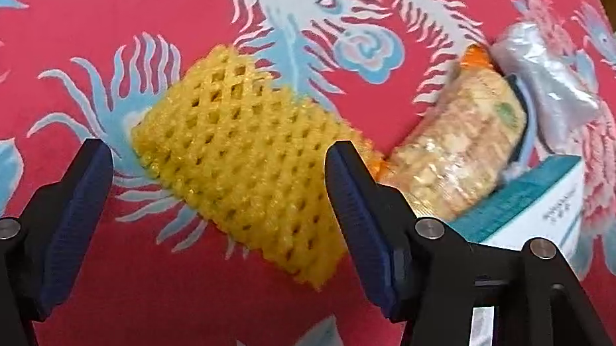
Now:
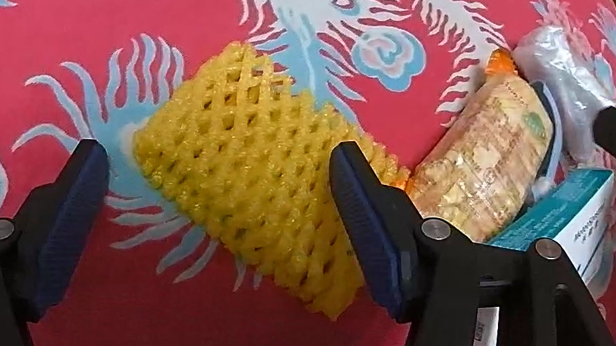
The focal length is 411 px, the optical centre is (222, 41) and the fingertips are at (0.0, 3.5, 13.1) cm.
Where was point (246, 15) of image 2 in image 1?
[237, 15]
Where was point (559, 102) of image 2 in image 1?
[534, 94]
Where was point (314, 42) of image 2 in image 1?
[299, 39]
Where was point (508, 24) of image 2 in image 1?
[487, 22]
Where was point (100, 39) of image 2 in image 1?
[105, 37]
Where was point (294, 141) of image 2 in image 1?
[276, 131]
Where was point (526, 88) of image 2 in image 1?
[499, 80]
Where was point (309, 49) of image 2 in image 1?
[294, 46]
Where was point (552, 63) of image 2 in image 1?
[525, 57]
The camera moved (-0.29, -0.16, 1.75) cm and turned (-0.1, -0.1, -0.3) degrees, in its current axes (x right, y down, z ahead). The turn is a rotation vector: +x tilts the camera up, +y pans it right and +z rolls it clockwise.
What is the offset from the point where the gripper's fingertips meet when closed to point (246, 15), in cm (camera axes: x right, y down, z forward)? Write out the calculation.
Same point in image 1: (237, 15)
Lens distortion: small
With the camera's turn undone = (237, 15) rotated by (0.1, 0.1, 0.3) degrees = (238, 14)
Disparity in x = 238 − 246 = -8 px, too small to triangulate
Estimated depth ≈ 16.5 cm
Right of the camera = (x − centre x) × depth / focal length = (246 − 222) × 16.5 / 411 = 1.0 cm
Down from the camera = (y − centre y) × depth / focal length = (15 − 41) × 16.5 / 411 = -1.0 cm
Offset = (right, down, depth) − fingertips = (1.0, -1.0, 16.5) − (0.0, 3.5, 13.1) = (1.0, -4.5, 3.4) cm
Is that point where the fingertips would close? no
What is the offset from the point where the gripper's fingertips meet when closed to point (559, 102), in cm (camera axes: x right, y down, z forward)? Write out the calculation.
Same point in image 1: (534, 94)
Lens distortion: too large to triangulate
Estimated depth ≈ 14.6 cm
Right of the camera ≈ 16.2 cm
Down from the camera ≈ 2.9 cm
Offset = (right, down, depth) − fingertips = (16.2, 2.9, 14.6) − (0.0, 3.5, 13.1) = (16.2, -0.6, 1.5) cm
Is that point where the fingertips would close? no
